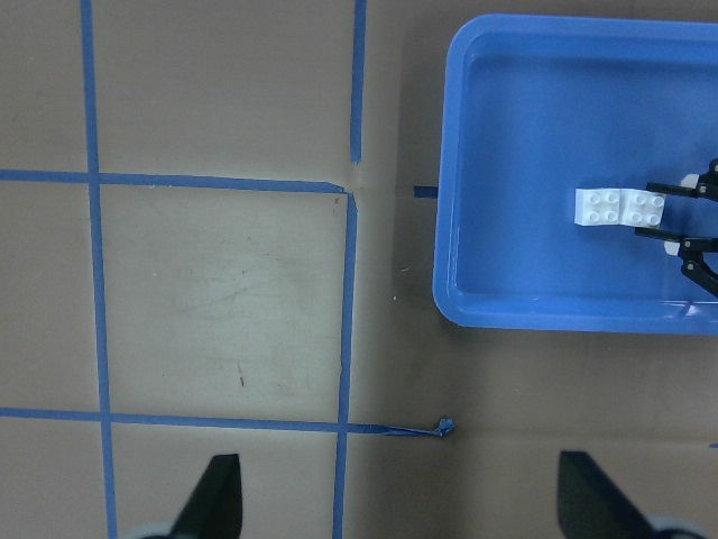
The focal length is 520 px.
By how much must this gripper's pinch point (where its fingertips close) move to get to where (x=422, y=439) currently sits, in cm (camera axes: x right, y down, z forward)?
(4.9, 11.3, 36.7)

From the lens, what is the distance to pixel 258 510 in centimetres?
54.4

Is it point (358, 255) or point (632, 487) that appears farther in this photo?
point (632, 487)

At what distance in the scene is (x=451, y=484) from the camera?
0.536 meters

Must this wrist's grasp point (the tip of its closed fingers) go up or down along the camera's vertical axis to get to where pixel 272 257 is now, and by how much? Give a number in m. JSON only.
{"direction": "up", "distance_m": 0.071}

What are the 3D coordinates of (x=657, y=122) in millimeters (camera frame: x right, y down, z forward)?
(266, -133, 466)

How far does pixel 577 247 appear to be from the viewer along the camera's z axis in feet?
1.600

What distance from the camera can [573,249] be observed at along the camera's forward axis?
488 mm

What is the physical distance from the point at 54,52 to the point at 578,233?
502 millimetres

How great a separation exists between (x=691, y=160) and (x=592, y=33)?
15.3 cm

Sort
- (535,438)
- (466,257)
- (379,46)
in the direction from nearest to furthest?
(379,46)
(466,257)
(535,438)

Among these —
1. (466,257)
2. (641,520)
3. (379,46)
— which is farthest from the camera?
(466,257)

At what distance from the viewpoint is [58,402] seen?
52.3 centimetres

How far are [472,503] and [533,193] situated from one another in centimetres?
32.1

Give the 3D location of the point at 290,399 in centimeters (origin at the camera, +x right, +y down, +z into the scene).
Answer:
(-7.2, 12.7, 52.0)

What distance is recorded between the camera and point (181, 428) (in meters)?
0.527

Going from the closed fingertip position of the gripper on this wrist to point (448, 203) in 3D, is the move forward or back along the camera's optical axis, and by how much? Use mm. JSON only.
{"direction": "forward", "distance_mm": 290}

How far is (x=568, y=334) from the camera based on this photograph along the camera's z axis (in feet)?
1.657

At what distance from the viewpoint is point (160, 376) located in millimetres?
517

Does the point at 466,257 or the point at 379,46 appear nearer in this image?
the point at 379,46

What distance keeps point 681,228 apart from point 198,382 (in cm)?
48.5

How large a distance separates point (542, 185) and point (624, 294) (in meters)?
0.133

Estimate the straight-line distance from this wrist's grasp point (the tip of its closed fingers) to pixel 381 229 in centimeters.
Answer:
34.1

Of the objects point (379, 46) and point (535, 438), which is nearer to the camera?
point (379, 46)

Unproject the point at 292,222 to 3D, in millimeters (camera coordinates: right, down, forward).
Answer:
(-65, -46, 487)

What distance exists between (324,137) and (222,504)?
0.390 metres

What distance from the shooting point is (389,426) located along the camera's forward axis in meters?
0.525
